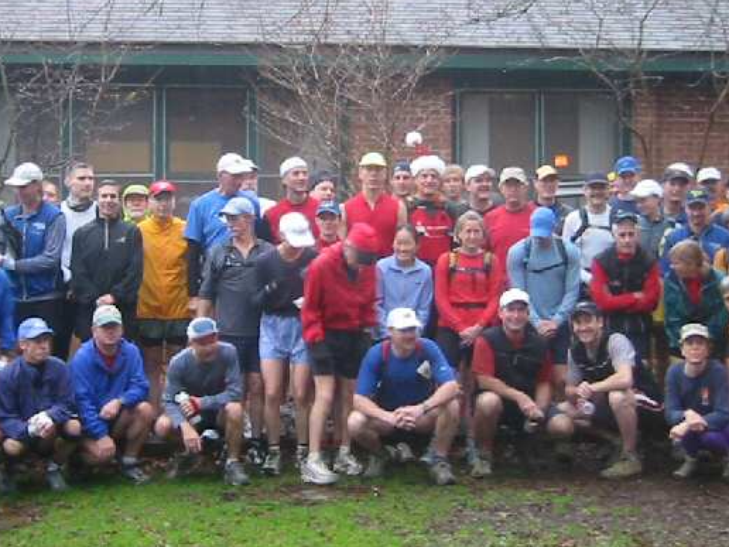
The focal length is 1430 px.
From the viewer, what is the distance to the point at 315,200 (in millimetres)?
9988

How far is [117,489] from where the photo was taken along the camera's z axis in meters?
8.74

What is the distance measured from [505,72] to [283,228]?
5962 mm

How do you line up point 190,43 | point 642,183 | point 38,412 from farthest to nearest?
point 190,43, point 642,183, point 38,412

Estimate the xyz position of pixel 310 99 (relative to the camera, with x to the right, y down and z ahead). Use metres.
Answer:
(-0.50, -1.59, 13.06)

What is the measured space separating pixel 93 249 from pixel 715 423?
4088 millimetres

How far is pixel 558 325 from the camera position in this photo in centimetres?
931

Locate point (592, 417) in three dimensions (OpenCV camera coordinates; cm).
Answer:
(145, 92, 920)

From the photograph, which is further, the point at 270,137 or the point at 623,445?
the point at 270,137

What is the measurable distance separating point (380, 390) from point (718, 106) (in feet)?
20.0

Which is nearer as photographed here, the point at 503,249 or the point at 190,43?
the point at 503,249

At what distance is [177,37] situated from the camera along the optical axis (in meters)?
13.4

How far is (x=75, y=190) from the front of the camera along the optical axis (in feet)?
31.7

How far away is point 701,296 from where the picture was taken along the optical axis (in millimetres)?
9306

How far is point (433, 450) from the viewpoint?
8.99 metres

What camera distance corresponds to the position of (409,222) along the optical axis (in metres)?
9.73

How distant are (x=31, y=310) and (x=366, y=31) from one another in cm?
503

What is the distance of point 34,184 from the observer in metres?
9.51

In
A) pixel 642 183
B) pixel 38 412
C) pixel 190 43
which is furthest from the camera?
pixel 190 43

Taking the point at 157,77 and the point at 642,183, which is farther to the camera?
the point at 157,77

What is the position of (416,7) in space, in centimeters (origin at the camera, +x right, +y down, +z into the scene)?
(52, -268, 1446)

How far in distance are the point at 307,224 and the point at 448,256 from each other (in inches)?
37.2

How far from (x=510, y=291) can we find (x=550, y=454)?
1.28 m
